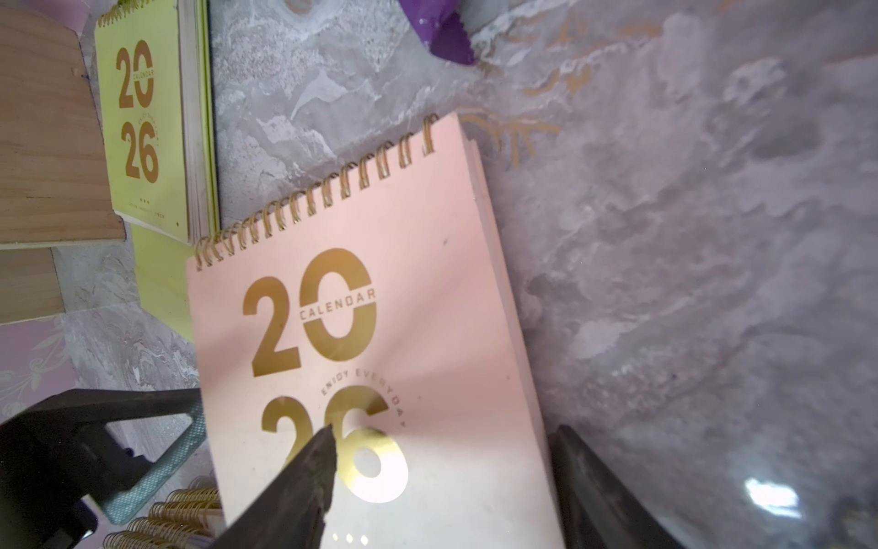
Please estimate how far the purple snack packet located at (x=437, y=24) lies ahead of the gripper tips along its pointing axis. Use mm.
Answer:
about 37 millimetres
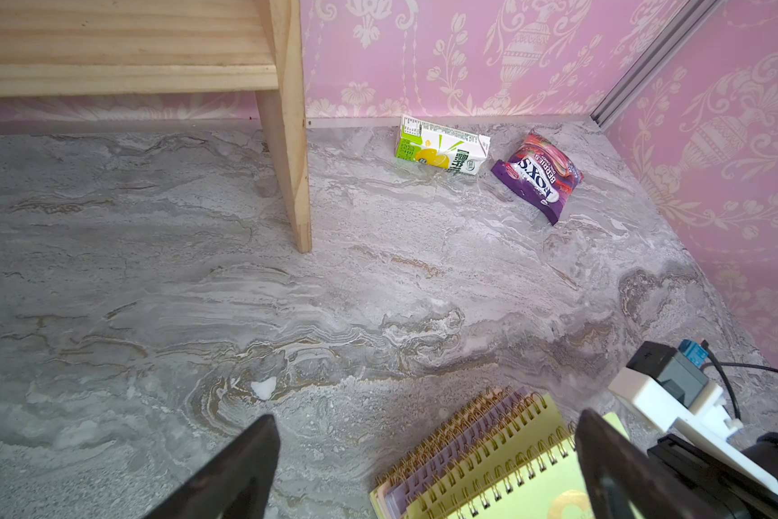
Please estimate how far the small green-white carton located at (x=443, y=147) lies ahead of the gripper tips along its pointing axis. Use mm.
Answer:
about 399 millimetres
